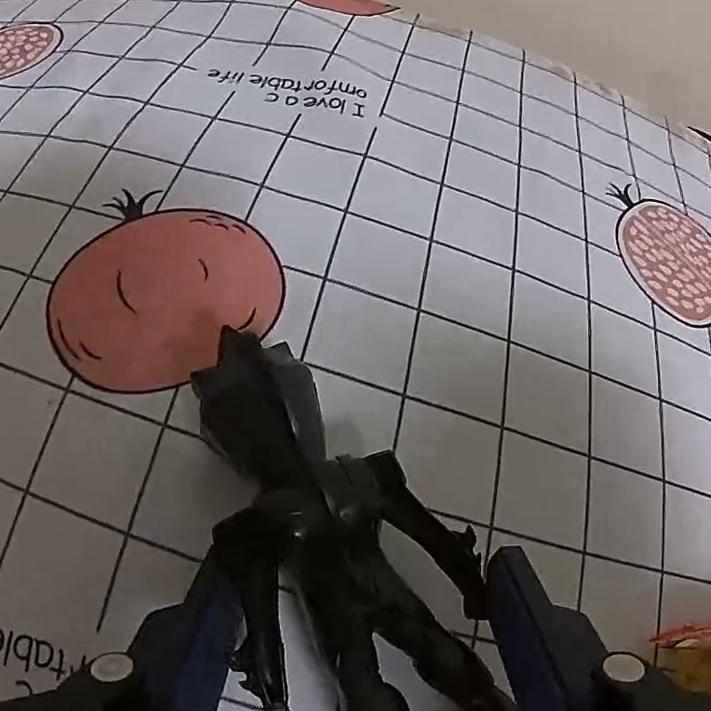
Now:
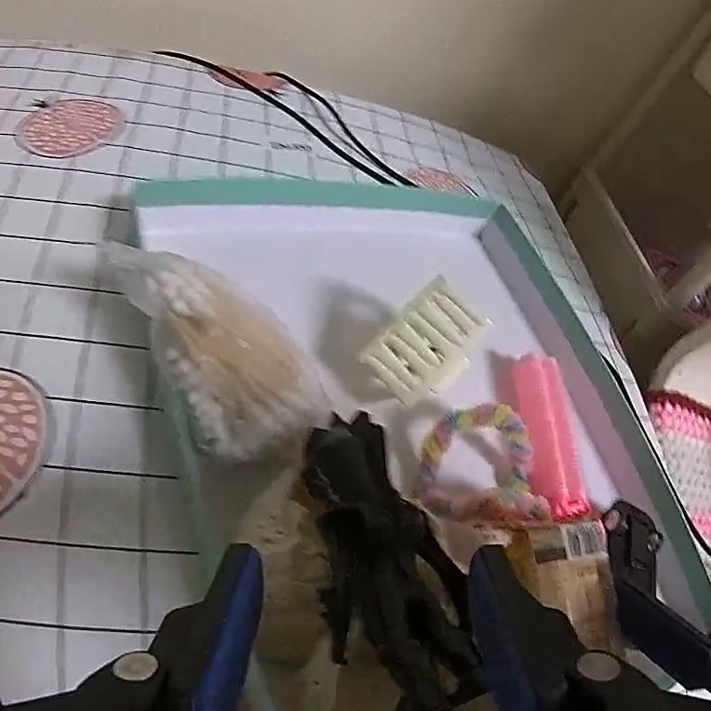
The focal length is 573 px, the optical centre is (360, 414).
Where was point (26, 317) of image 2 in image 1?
out of view
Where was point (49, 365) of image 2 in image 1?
out of view
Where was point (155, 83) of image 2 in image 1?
out of view
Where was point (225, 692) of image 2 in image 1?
on the gripper
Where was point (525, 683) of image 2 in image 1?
on the gripper
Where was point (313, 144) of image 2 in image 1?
out of view
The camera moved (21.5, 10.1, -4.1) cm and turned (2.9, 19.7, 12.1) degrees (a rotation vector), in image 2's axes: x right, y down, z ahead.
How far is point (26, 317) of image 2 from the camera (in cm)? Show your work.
Match in image 1: out of view, so can't triangulate
Estimated depth ~ 21.1 cm
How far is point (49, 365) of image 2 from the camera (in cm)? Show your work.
Match in image 1: out of view, so can't triangulate
Estimated depth ~ 20.6 cm
